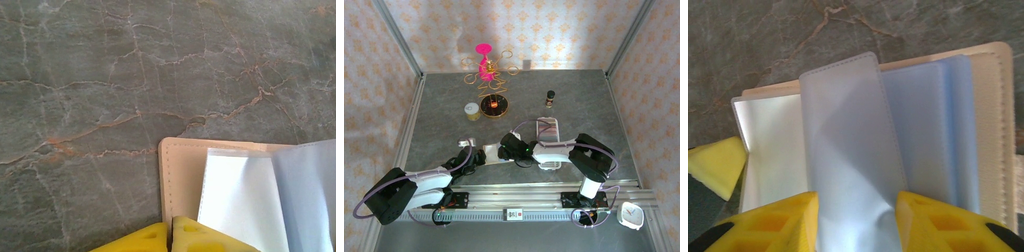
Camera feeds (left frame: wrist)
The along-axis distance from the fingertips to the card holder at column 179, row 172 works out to 2 cm.
